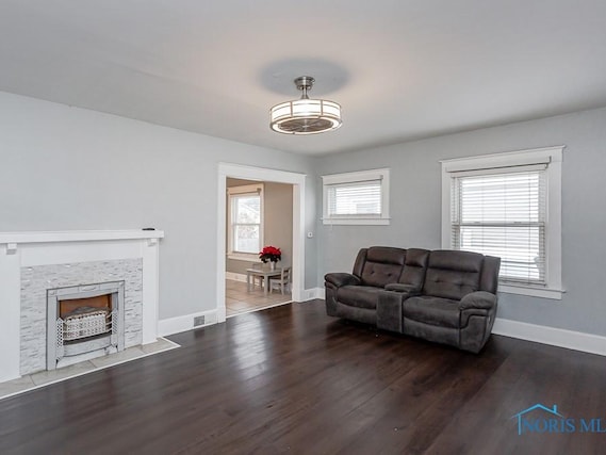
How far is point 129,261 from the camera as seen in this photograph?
12.5 ft

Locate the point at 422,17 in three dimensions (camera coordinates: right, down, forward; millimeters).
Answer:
(692, -1223, 2070)

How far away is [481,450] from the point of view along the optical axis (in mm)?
2167

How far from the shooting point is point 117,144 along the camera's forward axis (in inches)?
151

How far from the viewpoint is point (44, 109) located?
130 inches

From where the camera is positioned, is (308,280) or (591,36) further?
(308,280)

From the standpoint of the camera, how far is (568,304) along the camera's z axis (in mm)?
3981

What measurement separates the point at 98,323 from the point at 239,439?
2.18 m

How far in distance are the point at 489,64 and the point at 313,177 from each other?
391 cm

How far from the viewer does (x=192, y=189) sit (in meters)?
4.53

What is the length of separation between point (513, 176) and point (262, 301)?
13.7 ft

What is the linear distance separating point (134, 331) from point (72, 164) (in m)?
1.90

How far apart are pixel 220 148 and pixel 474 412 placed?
411 cm

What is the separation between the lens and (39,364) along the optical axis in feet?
10.2

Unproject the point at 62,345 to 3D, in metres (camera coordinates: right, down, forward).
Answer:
(-2.31, 1.13, 3.27)

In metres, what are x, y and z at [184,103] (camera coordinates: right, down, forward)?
(-1.19, -1.24, 3.48)

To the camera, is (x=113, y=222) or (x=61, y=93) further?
(x=113, y=222)

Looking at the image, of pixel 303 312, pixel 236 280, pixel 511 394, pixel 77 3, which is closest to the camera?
pixel 77 3

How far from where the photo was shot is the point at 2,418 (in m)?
2.37

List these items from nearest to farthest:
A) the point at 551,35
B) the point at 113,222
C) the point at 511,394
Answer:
the point at 551,35 < the point at 511,394 < the point at 113,222

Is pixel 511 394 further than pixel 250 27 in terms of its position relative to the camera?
Yes

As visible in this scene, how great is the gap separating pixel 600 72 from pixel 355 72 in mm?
1942

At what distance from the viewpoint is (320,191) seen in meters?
6.39
